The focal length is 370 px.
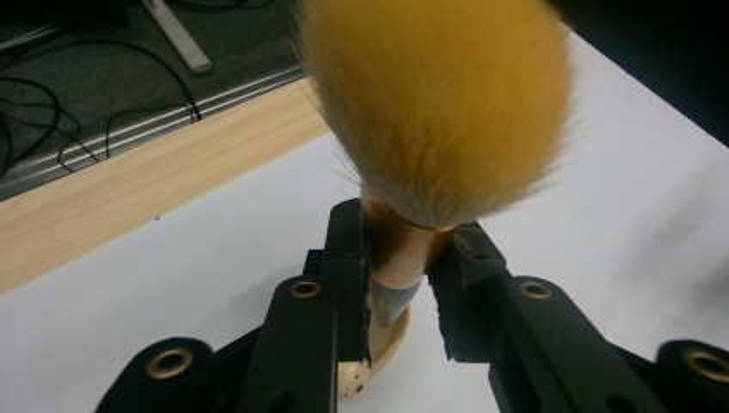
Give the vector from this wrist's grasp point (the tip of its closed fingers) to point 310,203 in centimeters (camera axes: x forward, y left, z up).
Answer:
(23.0, 5.9, 1.0)

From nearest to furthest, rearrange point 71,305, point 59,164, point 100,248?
point 71,305 < point 100,248 < point 59,164

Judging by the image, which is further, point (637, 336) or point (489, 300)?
point (637, 336)

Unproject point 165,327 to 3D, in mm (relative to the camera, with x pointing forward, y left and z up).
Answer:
(276, 148, -90)

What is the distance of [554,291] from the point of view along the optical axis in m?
0.072

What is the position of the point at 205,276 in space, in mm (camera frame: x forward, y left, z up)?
(298, 127, -55)

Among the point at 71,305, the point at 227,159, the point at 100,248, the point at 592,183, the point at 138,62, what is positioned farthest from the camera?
the point at 138,62

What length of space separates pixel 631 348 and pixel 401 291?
32.2 centimetres

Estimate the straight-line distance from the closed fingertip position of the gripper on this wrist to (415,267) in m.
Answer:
0.021

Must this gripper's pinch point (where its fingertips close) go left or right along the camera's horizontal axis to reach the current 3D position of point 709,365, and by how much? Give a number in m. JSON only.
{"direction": "right", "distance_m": 0.044}

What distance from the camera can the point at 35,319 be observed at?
0.875ft

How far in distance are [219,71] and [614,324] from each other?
1.333 metres

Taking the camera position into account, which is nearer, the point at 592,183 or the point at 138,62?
the point at 592,183

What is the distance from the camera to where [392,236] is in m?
0.085

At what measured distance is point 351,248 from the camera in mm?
84

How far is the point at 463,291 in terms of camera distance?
7.8 cm

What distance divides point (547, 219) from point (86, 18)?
1669 millimetres

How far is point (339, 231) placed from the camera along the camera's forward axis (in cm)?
9.2

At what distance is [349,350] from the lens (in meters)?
0.078

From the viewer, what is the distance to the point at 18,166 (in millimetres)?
1061

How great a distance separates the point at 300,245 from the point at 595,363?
0.284 metres

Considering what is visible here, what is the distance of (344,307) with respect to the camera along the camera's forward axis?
78 mm

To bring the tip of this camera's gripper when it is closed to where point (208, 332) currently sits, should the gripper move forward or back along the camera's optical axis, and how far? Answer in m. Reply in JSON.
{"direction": "forward", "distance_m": 0.165}

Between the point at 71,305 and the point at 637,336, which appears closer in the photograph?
the point at 71,305

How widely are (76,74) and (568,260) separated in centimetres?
151.5

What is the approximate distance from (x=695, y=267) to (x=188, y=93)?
1339 mm

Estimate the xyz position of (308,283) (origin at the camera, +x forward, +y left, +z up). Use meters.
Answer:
(0.074, 0.011, -0.015)
